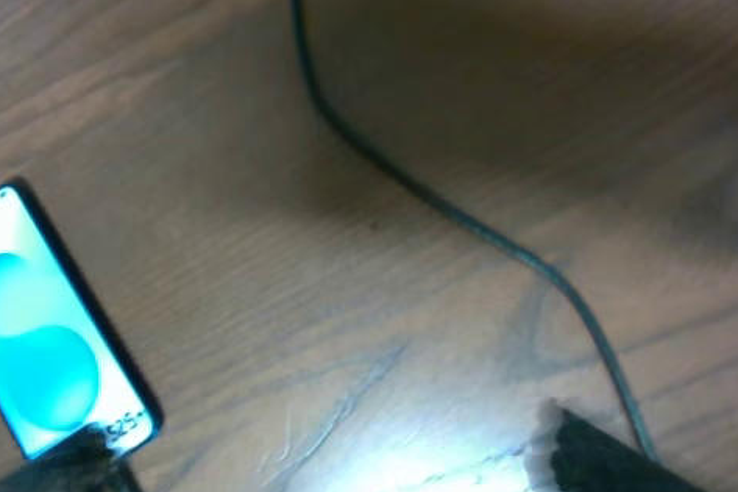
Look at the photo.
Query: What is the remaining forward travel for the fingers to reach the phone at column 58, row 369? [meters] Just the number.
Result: 0.142
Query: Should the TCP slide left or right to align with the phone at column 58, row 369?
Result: left
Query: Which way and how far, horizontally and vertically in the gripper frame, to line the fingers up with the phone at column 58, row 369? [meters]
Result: 0.132 left, 0.079 down
